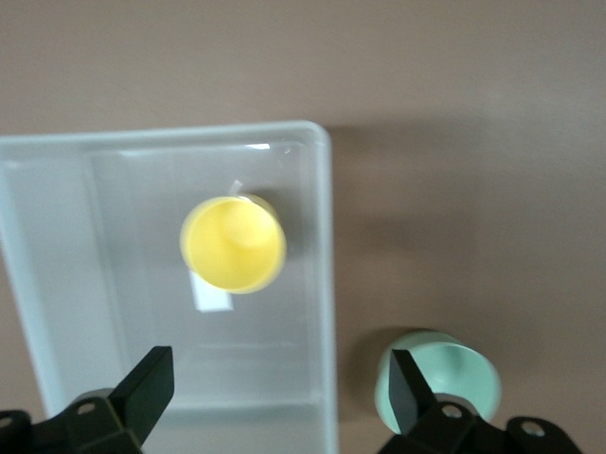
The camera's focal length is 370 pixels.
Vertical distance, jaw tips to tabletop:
21.3 cm
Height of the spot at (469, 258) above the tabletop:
0.0 cm
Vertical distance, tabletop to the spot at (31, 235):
7.7 cm
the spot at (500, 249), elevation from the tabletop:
0.0 cm
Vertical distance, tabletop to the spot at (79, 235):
2.1 cm
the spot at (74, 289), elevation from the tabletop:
4.4 cm
